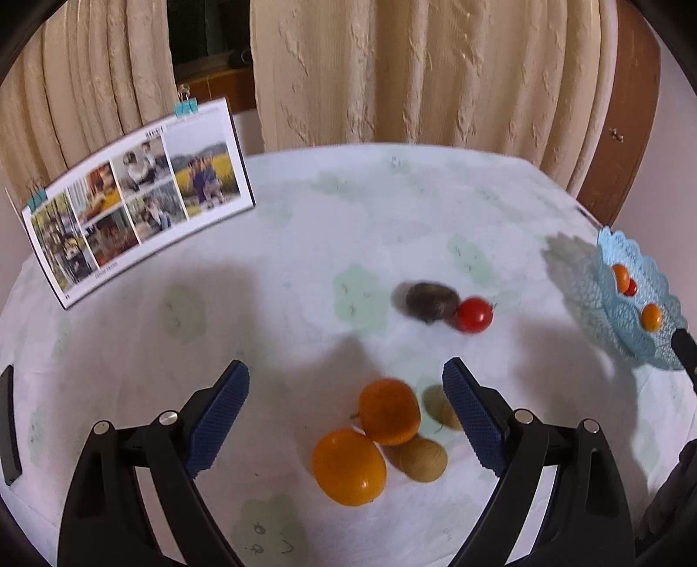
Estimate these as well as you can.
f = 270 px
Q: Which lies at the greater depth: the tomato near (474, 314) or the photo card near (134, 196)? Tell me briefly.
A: Probably the photo card.
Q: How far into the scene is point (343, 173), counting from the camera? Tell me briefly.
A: Roughly 13.9 inches from the viewpoint.
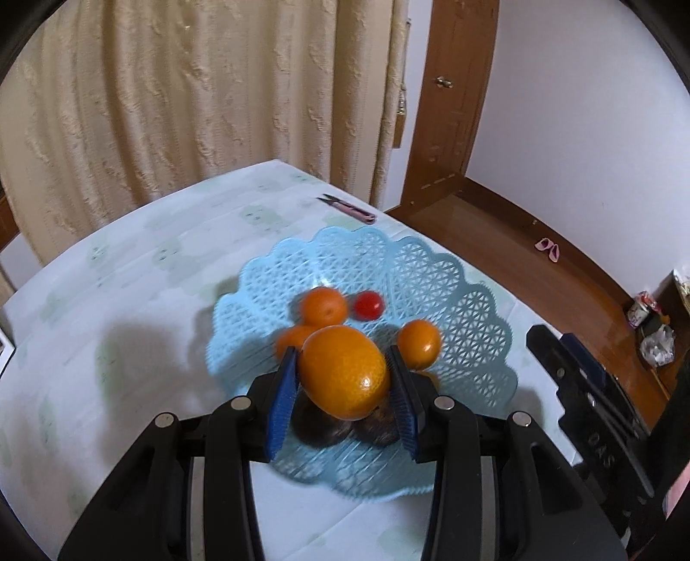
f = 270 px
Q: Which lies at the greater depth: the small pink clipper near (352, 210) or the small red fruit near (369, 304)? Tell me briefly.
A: Probably the small pink clipper.
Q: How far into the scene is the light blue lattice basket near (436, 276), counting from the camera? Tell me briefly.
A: Roughly 9.1 inches from the viewpoint.
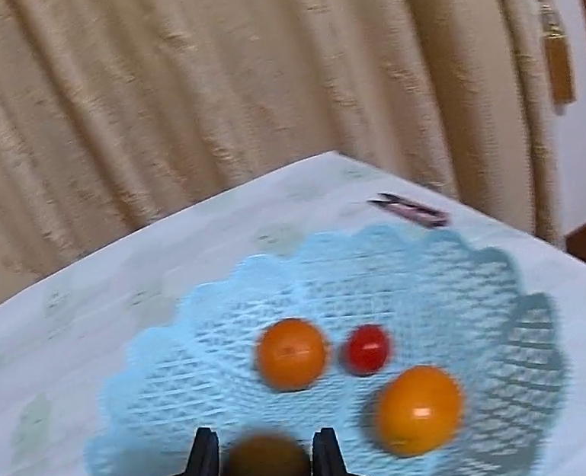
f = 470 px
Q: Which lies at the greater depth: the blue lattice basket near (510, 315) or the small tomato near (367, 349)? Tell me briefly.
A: Probably the small tomato.
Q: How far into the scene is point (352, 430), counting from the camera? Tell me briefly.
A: Roughly 8.2 inches from the viewpoint.
